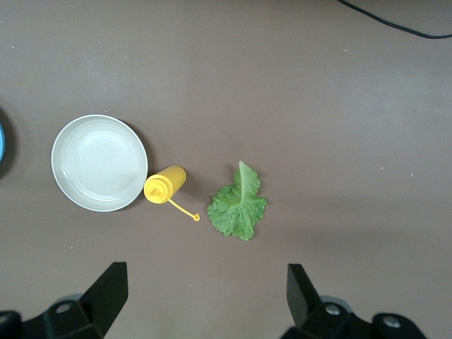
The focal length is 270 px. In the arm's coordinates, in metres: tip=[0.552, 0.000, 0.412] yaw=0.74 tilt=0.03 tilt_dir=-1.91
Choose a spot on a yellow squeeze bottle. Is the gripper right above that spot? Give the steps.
Yellow squeeze bottle: at (164, 183)
Where the gripper would land: (225, 173)
Offset right in the image ~ -0.093 m
Offset up in the image ~ 0.005 m (as if seen from straight overhead; perspective puts the point's pixel below the landing spot)
Image right, in the arm's axes = (cos(yaw), sin(yaw)) = (cos(0.74), sin(0.74)) = (0.738, 0.674)
Image up, in the arm's axes = (-sin(yaw), cos(yaw)) = (-0.674, 0.738)
Move = offset right * image right + offset up * image up = -0.093 * (0.738, 0.674) + 0.005 * (-0.674, 0.738) = (-0.072, -0.059) m
New position = tip + move = (0.552, 0.000) + (-0.072, -0.059) = (0.480, -0.059) m
Length of the move = sqrt((-0.072)**2 + (-0.059)**2) = 0.093 m
Lined up (within 0.02 m)? 0.093 >= 0.02, so no
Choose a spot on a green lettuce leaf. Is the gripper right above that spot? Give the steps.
Green lettuce leaf: at (236, 208)
Where the gripper would land: (225, 173)
Offset right in the image ~ 0.021 m
Offset up in the image ~ -0.071 m
Image right, in the arm's axes = (cos(yaw), sin(yaw)) = (cos(0.74), sin(0.74)) = (0.738, 0.674)
Image up, in the arm's axes = (-sin(yaw), cos(yaw)) = (-0.674, 0.738)
Move = offset right * image right + offset up * image up = 0.021 * (0.738, 0.674) + (-0.071) * (-0.674, 0.738) = (0.063, -0.038) m
New position = tip + move = (0.552, 0.000) + (0.063, -0.038) = (0.615, -0.038) m
Length of the move = sqrt(0.063**2 + (-0.038)**2) = 0.074 m
Lined up (within 0.02 m)? 0.074 >= 0.02, so no
